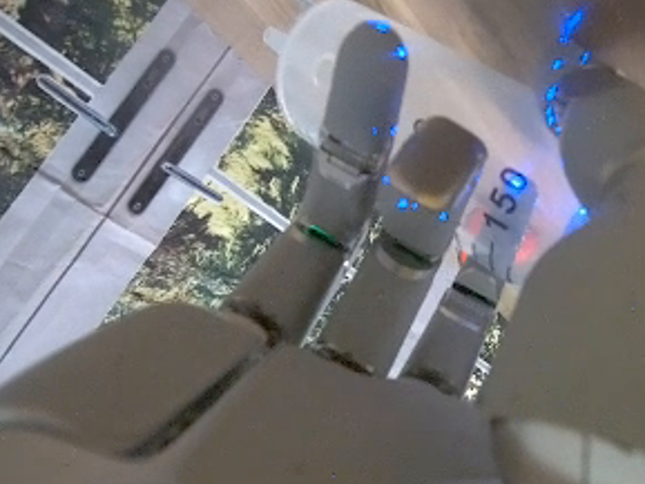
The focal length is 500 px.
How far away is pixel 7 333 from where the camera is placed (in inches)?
18.80

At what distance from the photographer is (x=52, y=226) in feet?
1.56

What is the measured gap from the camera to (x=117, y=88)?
473 mm

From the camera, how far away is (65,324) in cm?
49.3

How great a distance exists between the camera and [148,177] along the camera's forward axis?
1.622ft

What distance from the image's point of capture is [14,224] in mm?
464

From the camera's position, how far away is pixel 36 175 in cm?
46.3

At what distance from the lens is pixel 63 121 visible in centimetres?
46.3

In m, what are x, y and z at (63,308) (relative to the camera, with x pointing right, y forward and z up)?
(-0.207, 0.490, -0.054)

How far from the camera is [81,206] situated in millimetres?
480

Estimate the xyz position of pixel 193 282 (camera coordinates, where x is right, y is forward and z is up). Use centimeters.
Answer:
(-11.6, 52.7, -3.7)

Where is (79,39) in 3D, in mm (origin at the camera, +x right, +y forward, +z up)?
(-178, 456, 145)
